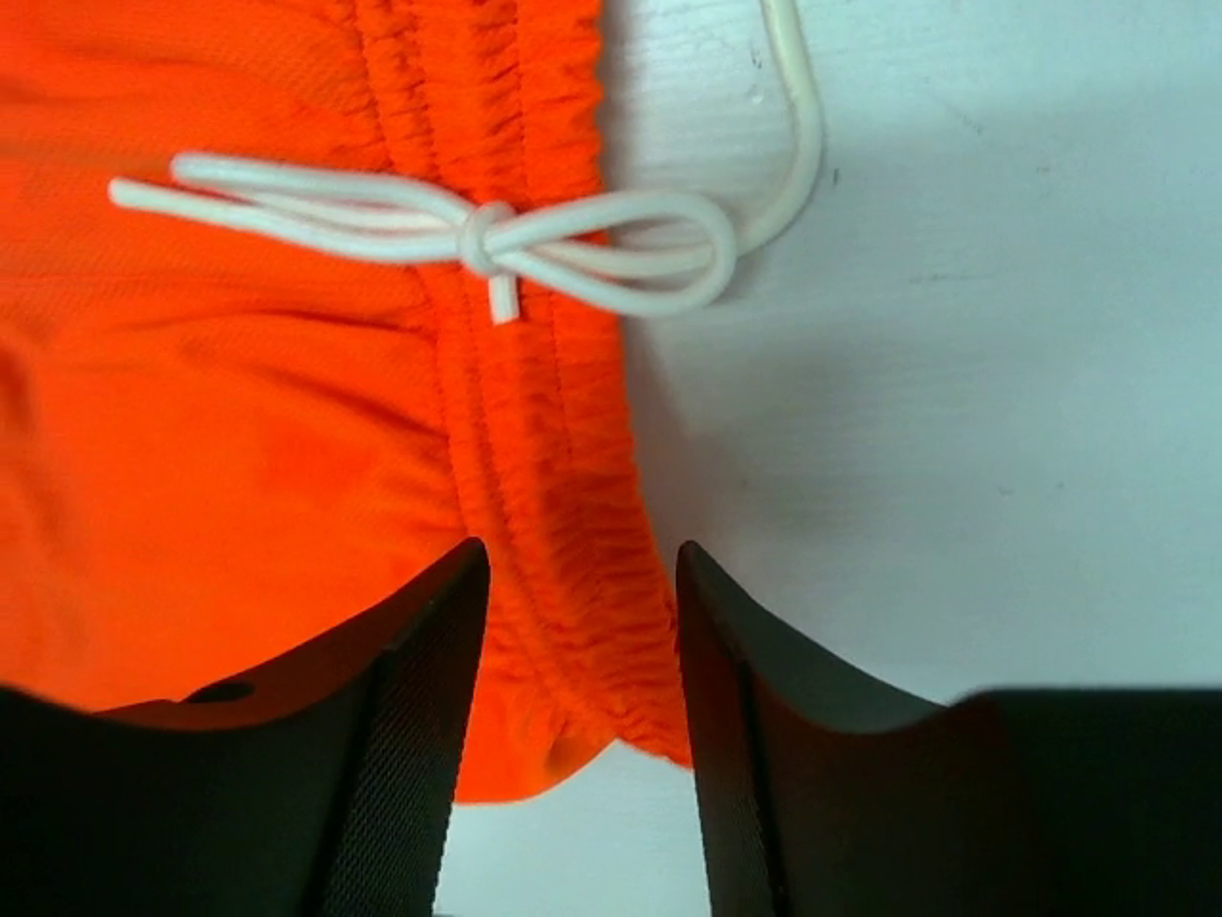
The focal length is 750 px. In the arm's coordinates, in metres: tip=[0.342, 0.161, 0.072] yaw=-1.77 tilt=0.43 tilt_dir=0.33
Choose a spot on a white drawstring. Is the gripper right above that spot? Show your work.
White drawstring: at (350, 214)
Going straight down, the gripper lands at: (615, 477)
Error right in the picture ≈ -0.058 m
Error up in the picture ≈ 0.058 m
Picture right, in the arm's axes = (cos(yaw), sin(yaw)) = (cos(-1.77), sin(-1.77)) = (-0.198, -0.980)
Picture up, in the arm's axes = (-sin(yaw), cos(yaw)) = (0.980, -0.198)
Move = error right · picture right + error up · picture up = -0.058 · (-0.198, -0.980) + 0.058 · (0.980, -0.198) = (0.068, 0.045) m
Target = tip + move = (0.342, 0.161) + (0.068, 0.045) = (0.410, 0.206) m
Length of the move = √(0.068² + 0.045²) = 0.082 m
Lined up (within 0.02 m)? 0.082 ≥ 0.02, so no
